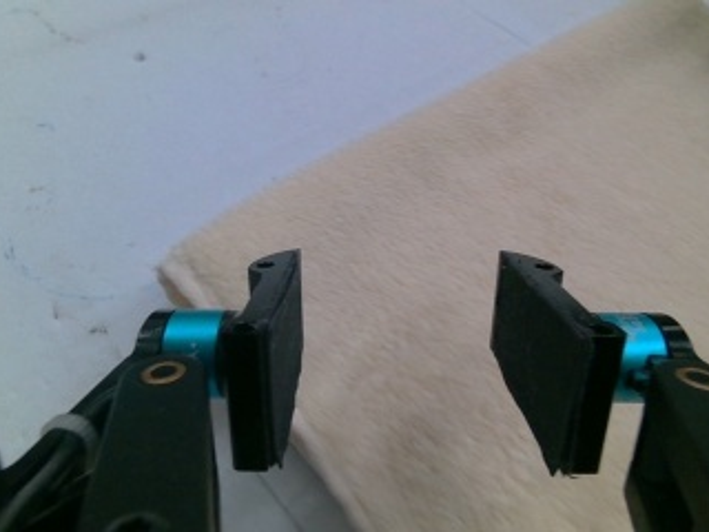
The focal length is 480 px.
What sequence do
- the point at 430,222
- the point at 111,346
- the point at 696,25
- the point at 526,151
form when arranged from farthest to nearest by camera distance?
the point at 696,25, the point at 526,151, the point at 430,222, the point at 111,346

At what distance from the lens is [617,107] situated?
0.250 metres

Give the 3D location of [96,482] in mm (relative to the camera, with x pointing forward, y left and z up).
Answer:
(50, 27, -23)

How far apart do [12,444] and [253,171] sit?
119 mm

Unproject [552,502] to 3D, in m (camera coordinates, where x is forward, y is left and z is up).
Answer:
(0.125, -0.052, -0.061)

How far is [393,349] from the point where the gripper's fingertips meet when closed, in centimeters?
4.7

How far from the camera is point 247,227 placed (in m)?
0.173

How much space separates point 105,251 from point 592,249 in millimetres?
182

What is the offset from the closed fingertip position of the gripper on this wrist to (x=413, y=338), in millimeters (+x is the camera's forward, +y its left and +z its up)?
(45, -9, -17)

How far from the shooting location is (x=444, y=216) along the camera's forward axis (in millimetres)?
190

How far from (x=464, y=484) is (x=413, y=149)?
0.438 feet

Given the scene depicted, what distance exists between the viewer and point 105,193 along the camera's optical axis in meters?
0.174

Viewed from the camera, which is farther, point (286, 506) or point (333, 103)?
point (333, 103)

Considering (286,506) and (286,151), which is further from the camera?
(286,151)

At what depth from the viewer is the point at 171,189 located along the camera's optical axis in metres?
0.180

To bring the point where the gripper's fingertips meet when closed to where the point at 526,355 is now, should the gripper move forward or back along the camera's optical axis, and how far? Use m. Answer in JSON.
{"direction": "back", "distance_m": 0.022}

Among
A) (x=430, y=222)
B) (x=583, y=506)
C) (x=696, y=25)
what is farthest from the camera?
(x=696, y=25)

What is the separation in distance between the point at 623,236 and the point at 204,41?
21.5 cm

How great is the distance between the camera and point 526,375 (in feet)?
0.298

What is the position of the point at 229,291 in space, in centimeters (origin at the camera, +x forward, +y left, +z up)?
(15.4, 4.0, -0.8)

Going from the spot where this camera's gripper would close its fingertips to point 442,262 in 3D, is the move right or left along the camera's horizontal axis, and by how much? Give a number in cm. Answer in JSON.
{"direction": "right", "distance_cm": 2.2}

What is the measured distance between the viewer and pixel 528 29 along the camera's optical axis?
293mm

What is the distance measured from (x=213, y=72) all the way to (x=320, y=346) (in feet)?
0.496

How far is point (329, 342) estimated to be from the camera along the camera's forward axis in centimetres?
14.8

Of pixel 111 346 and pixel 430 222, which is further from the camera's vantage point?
pixel 430 222

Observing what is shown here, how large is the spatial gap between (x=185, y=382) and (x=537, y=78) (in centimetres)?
25.0

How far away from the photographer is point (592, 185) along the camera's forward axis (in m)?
0.213
